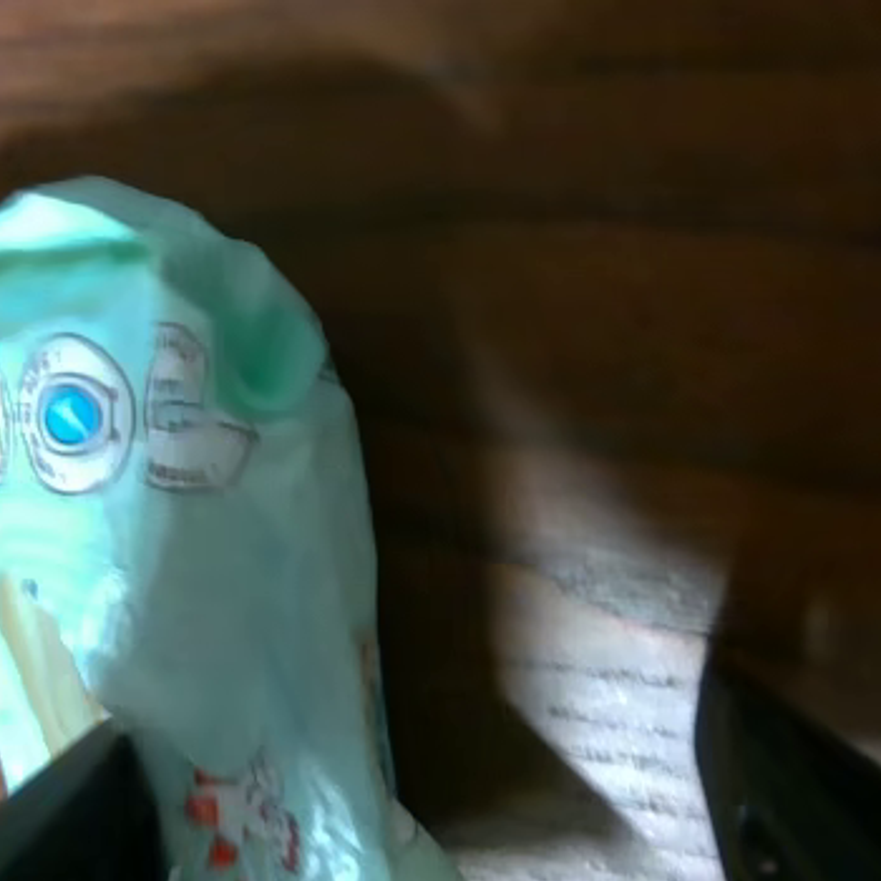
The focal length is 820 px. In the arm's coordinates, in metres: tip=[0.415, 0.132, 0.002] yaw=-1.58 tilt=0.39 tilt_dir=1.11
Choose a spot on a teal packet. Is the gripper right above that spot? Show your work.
Teal packet: at (132, 406)
Spot straight below the gripper: (416, 749)
Offset right in the picture ~ -0.021 m
Offset up in the picture ~ 0.043 m
Picture right, in the arm's axes = (cos(yaw), sin(yaw)) = (cos(-1.58), sin(-1.58)) = (-0.009, -1.000)
Picture up, in the arm's axes = (-sin(yaw), cos(yaw)) = (1.000, -0.009)
Move = offset right * picture right + offset up * picture up = -0.021 * (-0.009, -1.000) + 0.043 * (1.000, -0.009) = (0.043, 0.021) m
Goal = tip + move = (0.415, 0.132) + (0.043, 0.021) = (0.458, 0.153) m
Length of the move = sqrt(0.043**2 + 0.021**2) = 0.048 m
Lined up (within 0.02 m)? 0.048 >= 0.02, so no
